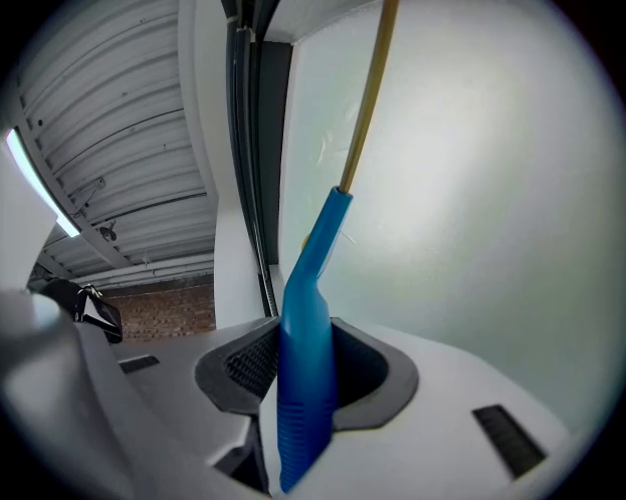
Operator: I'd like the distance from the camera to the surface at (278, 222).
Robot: Looking through the camera, the surface at (278, 222) is about 501 millimetres away.
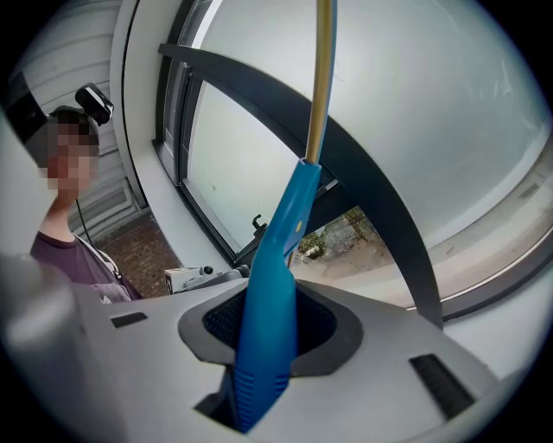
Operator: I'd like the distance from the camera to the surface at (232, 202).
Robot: Looking through the camera, the surface at (232, 202) is about 748 millimetres away.
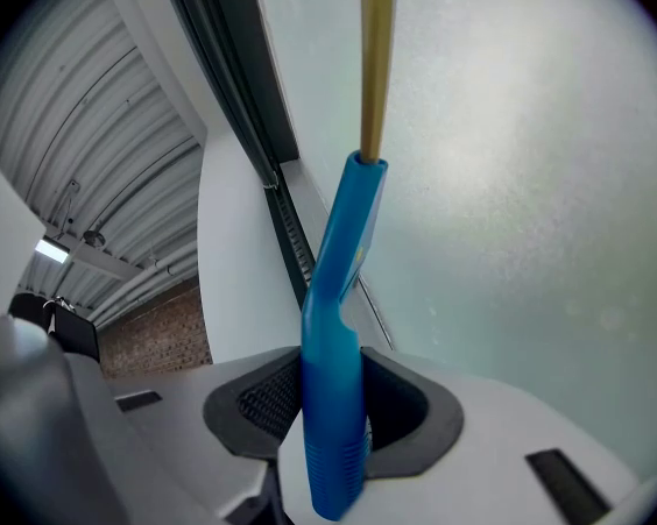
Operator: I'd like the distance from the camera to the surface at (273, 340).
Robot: Looking through the camera, the surface at (273, 340) is about 323 millimetres away.
